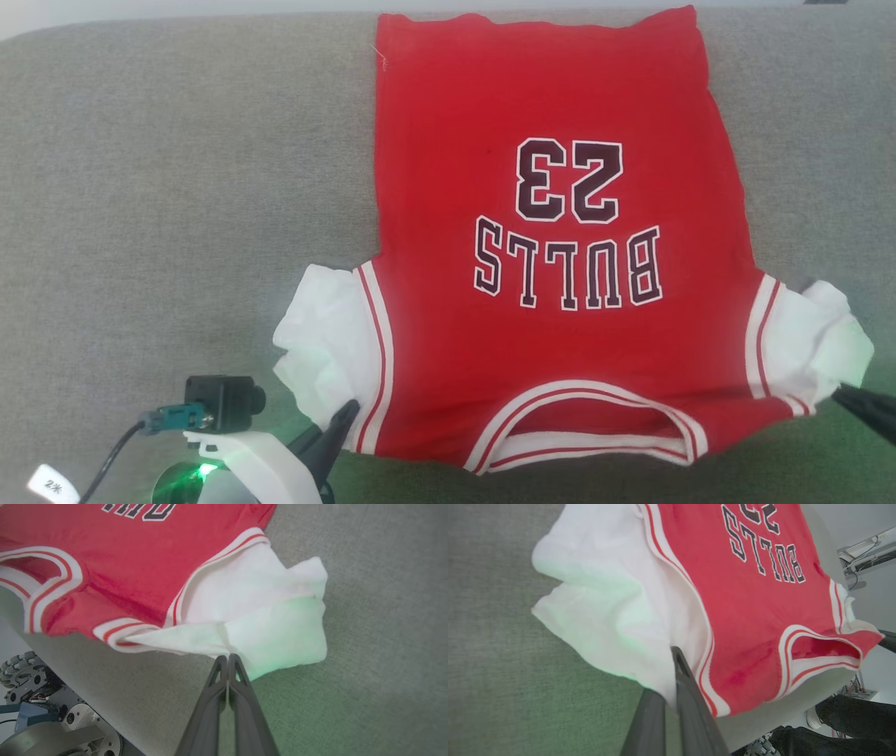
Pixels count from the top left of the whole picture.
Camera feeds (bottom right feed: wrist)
camera-to-spot at pixel (800, 523) distance - 29.2 centimetres.
depth to the spot at pixel (522, 724) - 9.7 centimetres.
the spot at pixel (746, 716) camera depth - 18.1 centimetres.
more distant: the spot at pixel (809, 693) or the spot at pixel (699, 714) - The spot at pixel (809, 693).
the spot at pixel (574, 513) depth - 11.3 centimetres.
the spot at pixel (515, 703) depth value - 9.6 centimetres.
the spot at pixel (699, 714) ↔ the spot at pixel (800, 523) distance - 38.2 centimetres.
